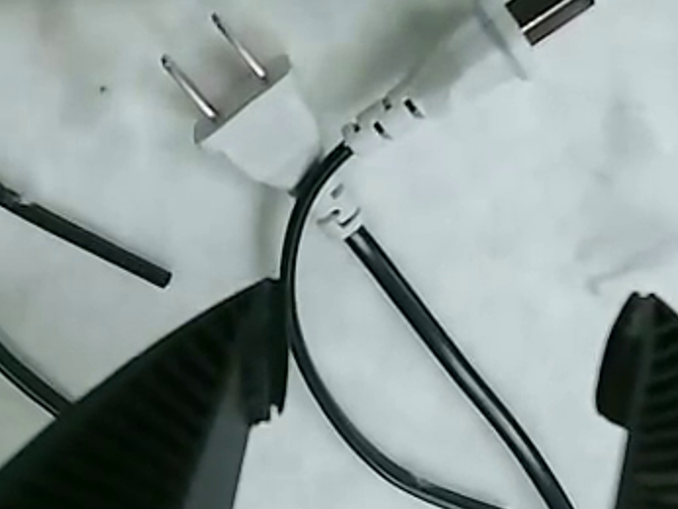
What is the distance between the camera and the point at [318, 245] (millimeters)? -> About 192 mm.
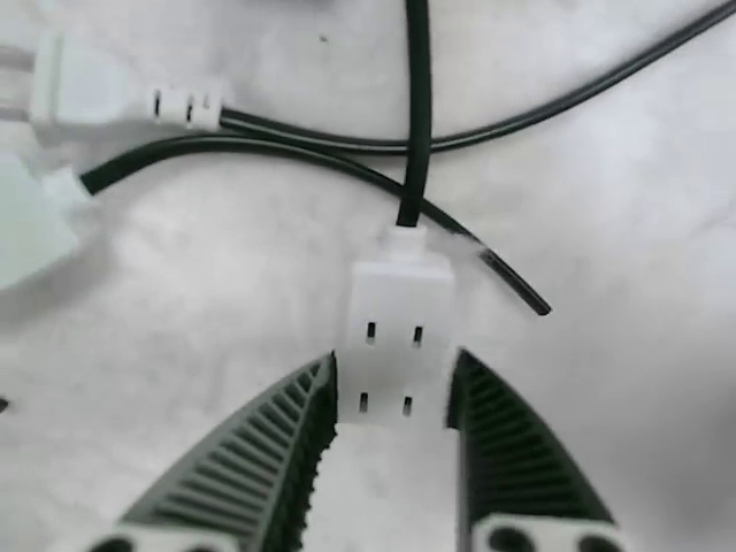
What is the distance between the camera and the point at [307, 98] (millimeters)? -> About 126 mm.
